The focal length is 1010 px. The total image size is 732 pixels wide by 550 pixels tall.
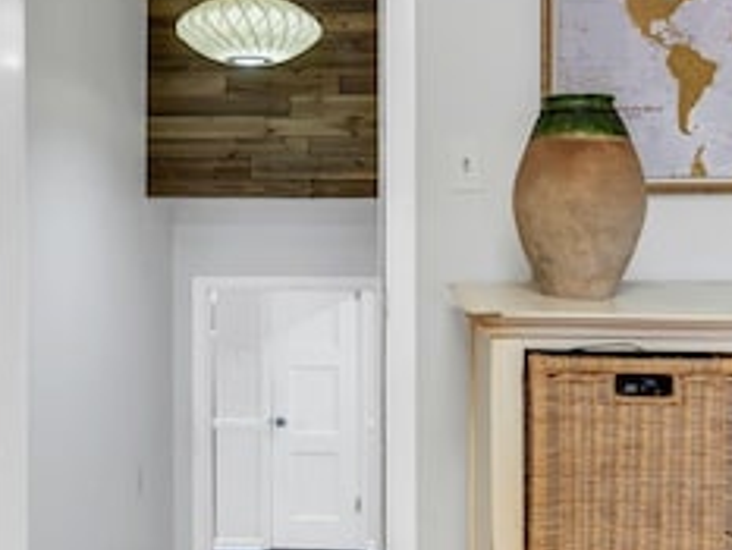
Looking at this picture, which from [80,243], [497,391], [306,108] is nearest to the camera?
[497,391]

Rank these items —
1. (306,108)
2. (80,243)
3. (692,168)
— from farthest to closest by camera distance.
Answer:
(306,108) → (80,243) → (692,168)

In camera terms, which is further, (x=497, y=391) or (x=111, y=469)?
(x=111, y=469)

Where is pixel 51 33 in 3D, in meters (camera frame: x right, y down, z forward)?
(-0.97, -0.75, 3.06)

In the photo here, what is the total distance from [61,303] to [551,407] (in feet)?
6.84

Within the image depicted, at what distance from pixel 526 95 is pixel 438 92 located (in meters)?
0.18

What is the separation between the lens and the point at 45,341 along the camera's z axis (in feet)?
10.1

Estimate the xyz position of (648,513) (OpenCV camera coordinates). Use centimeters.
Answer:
(44, 37, 160)

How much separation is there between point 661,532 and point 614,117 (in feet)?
2.25

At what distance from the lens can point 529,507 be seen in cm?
161

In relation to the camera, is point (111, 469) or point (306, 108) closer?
point (111, 469)

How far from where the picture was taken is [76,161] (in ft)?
11.3

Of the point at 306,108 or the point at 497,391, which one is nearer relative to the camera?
the point at 497,391

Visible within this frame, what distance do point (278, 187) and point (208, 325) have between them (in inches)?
33.2

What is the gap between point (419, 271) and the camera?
6.89 ft

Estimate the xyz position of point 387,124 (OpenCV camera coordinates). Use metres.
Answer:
(0.04, -0.32, 2.09)

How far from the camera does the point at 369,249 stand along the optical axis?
4924mm

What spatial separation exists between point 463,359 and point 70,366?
1705 millimetres

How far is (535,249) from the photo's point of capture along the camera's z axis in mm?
1786

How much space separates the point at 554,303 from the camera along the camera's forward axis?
1689mm

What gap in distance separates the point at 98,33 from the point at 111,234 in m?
0.77

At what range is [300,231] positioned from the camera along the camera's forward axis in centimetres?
489

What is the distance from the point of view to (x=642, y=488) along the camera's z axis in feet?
5.25
